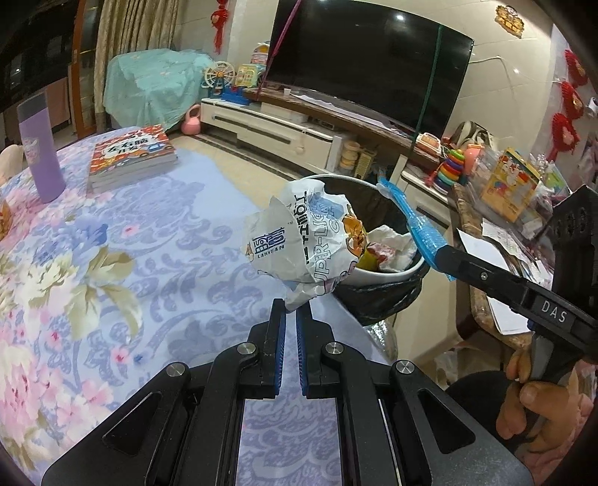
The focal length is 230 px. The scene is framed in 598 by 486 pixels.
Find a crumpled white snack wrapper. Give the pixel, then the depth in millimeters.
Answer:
[299, 239], 101 millimeters

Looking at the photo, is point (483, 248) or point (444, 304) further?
point (444, 304)

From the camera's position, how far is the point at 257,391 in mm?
65

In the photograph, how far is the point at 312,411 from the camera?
0.141 meters

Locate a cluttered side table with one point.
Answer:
(465, 274)

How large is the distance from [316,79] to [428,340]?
1.430 m

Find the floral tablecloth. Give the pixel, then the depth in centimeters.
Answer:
(130,261), 19.7 centimeters

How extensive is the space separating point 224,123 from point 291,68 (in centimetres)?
62.7

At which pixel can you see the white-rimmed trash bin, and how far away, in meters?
(388, 277), 0.213 meters

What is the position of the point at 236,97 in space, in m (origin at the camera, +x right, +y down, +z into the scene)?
(-0.367, -1.069, 1.380)

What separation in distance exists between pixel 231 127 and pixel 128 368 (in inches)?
64.76

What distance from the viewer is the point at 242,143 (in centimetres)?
151.1

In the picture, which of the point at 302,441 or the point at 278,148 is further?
the point at 278,148

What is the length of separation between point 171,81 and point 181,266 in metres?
1.829

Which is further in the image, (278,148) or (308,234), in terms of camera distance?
(278,148)

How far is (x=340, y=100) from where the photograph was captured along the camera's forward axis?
1128 mm

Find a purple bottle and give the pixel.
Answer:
[38,149]

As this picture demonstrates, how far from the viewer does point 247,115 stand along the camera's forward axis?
4.340 feet

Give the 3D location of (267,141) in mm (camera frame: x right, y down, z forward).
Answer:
(-130, -660, 1353)

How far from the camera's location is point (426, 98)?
774mm

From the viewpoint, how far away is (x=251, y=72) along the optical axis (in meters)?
1.305

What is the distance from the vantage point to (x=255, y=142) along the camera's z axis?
55.34 inches
